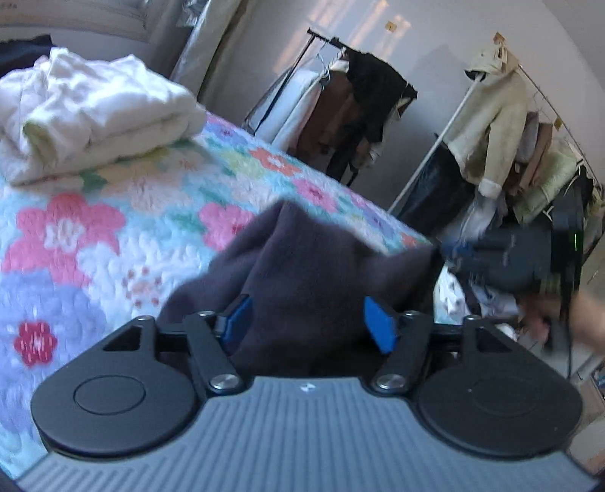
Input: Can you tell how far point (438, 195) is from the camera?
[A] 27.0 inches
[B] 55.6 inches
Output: B
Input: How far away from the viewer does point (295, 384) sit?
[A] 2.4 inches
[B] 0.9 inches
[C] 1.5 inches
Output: A
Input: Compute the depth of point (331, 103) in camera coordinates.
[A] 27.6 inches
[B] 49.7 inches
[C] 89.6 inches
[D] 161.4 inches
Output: B
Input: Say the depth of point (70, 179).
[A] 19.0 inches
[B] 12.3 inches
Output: B
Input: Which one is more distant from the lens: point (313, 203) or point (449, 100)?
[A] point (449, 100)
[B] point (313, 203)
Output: A
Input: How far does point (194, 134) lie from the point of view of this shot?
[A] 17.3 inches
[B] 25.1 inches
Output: B
